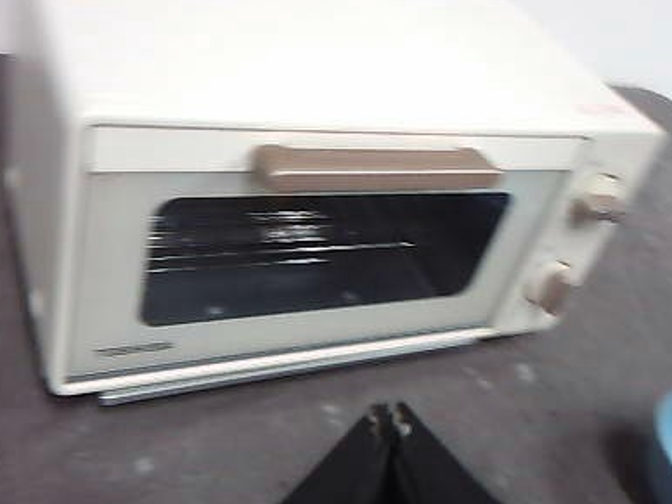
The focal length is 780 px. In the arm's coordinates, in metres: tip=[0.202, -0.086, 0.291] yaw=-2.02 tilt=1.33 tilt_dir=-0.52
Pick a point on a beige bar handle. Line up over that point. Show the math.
Beige bar handle: pixel (284, 167)
Going straight down, the gripper lands: below the image
Offset right in the image ≈ -0.026 m
Offset up in the image ≈ 0.244 m
Image right, in the arm's axes = (cos(yaw), sin(yaw)) = (cos(-2.02), sin(-2.02)) = (-0.434, -0.901)
Image up, in the arm's axes = (-sin(yaw), cos(yaw)) = (0.901, -0.434)
Move = offset right × image right + offset up × image up = -0.026 × (-0.434, -0.901) + 0.244 × (0.901, -0.434) = (0.231, -0.082) m
Goal = tip + move = (0.202, -0.086) + (0.231, -0.082) = (0.433, -0.168) m
Distance to move = √(0.231² + (-0.082)²) = 0.245 m
Lined up to begin with (within 0.02 m)? 0.245 ≥ 0.02, so no
